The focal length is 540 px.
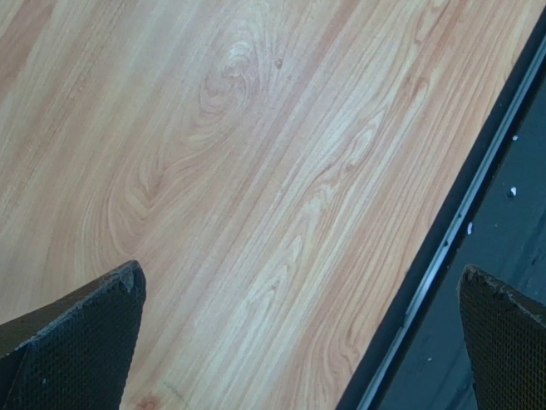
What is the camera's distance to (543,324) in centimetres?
9.6

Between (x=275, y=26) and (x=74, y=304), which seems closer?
(x=74, y=304)

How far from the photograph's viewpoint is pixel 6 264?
28.5 centimetres

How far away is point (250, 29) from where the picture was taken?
0.309m

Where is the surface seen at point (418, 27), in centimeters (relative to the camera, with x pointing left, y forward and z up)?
(-9.4, 34.2, 11.4)

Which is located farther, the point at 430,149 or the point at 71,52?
the point at 430,149

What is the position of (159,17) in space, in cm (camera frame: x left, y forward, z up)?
(6.0, 29.3, 10.1)

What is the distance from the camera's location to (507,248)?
0.382 m

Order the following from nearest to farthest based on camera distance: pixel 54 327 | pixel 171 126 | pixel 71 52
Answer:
pixel 54 327
pixel 71 52
pixel 171 126

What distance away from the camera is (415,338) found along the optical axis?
37.0 centimetres

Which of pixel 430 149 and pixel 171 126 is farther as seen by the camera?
pixel 430 149

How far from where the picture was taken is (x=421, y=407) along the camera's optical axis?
0.378 m

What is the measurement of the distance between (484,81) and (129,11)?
0.234 meters

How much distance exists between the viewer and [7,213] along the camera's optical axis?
282 millimetres

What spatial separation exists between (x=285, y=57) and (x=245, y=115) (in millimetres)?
42

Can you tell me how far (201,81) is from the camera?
0.999 ft

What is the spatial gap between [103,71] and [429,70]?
0.201 m

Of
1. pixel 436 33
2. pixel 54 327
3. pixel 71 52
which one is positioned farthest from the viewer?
pixel 436 33

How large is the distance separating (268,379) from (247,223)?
0.333 ft

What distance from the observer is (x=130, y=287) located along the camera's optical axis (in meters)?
0.138

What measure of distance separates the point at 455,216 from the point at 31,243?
267 millimetres

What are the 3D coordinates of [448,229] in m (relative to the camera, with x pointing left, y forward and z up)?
(-0.122, 0.369, -0.017)

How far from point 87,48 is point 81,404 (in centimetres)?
22.1
